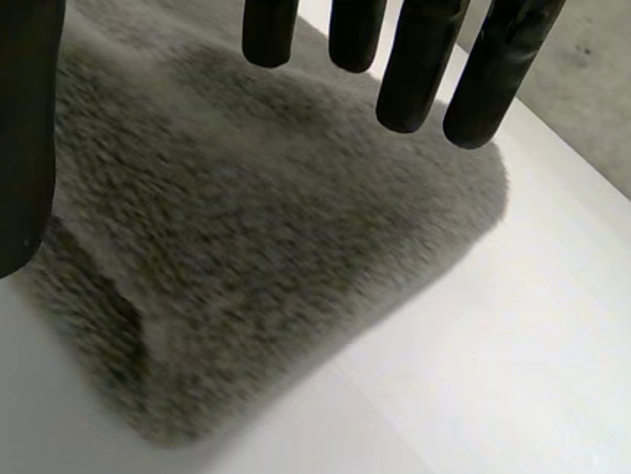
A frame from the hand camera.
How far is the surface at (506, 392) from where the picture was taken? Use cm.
Roughly 28.6 cm
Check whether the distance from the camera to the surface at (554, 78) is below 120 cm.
Yep
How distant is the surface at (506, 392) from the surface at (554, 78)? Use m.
Roughly 0.446 m
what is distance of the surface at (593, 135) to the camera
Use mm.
Roughly 623 mm
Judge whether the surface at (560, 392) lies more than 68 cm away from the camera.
Nope
